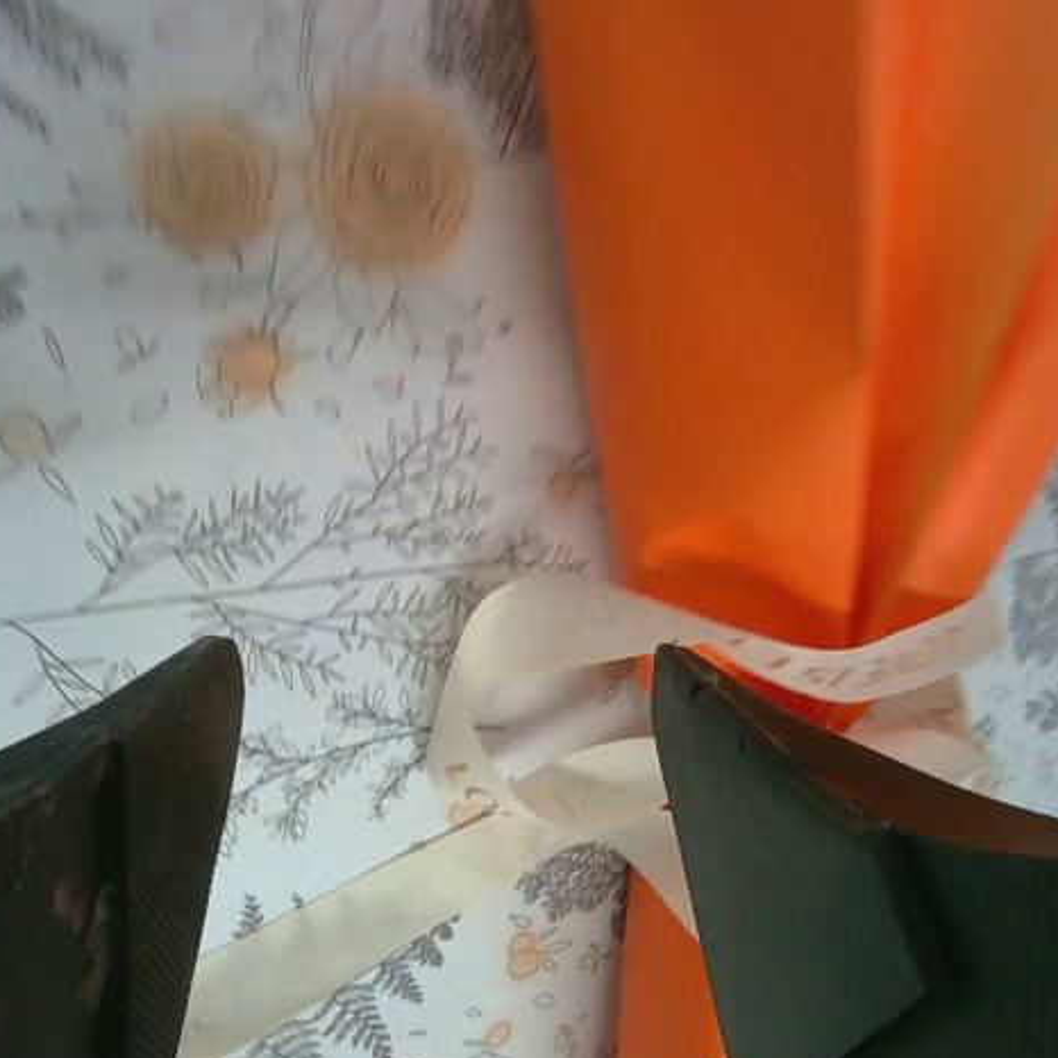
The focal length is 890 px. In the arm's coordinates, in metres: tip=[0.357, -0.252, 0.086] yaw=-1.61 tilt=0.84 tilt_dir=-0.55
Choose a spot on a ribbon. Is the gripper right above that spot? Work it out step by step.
Ribbon: pixel (559, 659)
Spot straight below the gripper: (302, 583)
Offset right in the picture ≈ 0.070 m
Offset up in the picture ≈ -0.027 m
Picture right, in the arm's axes = (cos(yaw), sin(yaw)) = (cos(-1.61), sin(-1.61)) = (-0.039, -0.999)
Picture up, in the arm's axes = (-sin(yaw), cos(yaw)) = (0.999, -0.039)
Move = offset right × picture right + offset up × picture up = 0.070 × (-0.039, -0.999) + (-0.027) × (0.999, -0.039) = (-0.030, -0.069) m
Target = tip + move = (0.357, -0.252) + (-0.030, -0.069) = (0.327, -0.321) m
Length of the move = √((-0.030)² + (-0.069)²) = 0.075 m
Lined up (within 0.02 m)? 0.075 ≥ 0.02, so no
